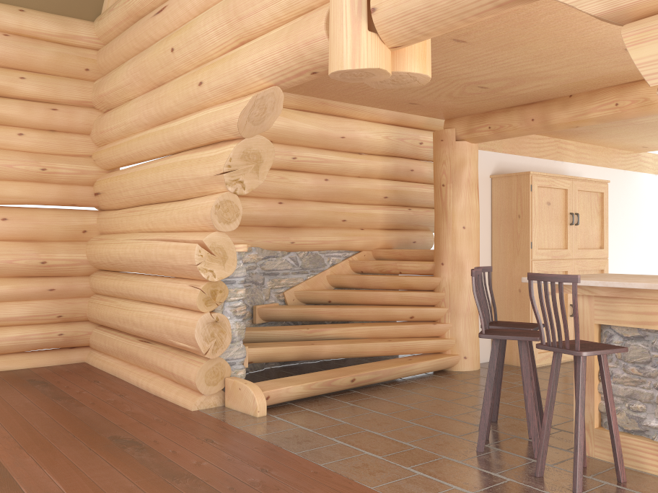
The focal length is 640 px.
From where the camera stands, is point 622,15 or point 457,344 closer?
point 622,15

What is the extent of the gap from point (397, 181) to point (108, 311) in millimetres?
4231

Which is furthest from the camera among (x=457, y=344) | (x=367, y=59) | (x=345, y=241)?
(x=345, y=241)

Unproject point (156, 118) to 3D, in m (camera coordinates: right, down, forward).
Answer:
(-1.80, -1.33, 6.61)

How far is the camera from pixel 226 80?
535cm

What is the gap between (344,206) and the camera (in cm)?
840

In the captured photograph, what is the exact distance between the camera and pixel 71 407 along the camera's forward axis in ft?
19.2

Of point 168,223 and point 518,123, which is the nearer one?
point 168,223

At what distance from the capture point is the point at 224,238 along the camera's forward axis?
5.89 metres

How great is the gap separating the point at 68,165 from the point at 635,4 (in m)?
6.94

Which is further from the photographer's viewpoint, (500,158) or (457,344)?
(500,158)

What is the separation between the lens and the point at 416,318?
25.4ft

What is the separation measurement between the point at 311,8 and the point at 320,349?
3.52 meters

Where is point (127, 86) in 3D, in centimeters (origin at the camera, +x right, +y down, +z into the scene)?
(-230, -183, 722)

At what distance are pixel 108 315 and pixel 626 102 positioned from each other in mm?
6021

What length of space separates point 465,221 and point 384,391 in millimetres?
2399

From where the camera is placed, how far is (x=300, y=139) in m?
7.91

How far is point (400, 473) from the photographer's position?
421cm

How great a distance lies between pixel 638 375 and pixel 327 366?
13.7 feet

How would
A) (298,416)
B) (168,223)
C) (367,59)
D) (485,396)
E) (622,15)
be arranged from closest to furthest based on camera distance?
(622,15) → (367,59) → (485,396) → (298,416) → (168,223)

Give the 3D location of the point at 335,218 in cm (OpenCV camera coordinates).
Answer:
(8, -37, 824)

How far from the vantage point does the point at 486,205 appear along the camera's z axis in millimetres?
8278

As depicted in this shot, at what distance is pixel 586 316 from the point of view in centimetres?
461
